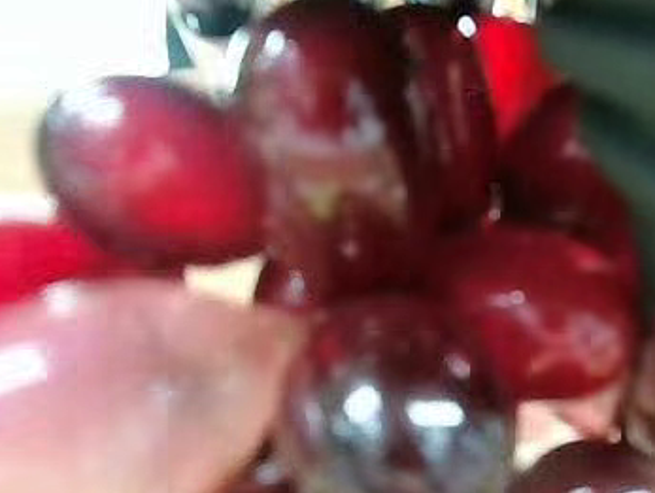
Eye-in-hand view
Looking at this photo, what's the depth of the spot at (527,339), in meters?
Approx. 0.081 meters
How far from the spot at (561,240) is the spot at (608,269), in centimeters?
Approx. 0.8 centimeters
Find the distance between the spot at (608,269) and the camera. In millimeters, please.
Approx. 85 millimeters
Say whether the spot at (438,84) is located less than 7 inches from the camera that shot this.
Yep
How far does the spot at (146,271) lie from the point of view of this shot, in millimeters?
Approx. 95 millimeters
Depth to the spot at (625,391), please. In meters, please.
Approx. 0.102 meters
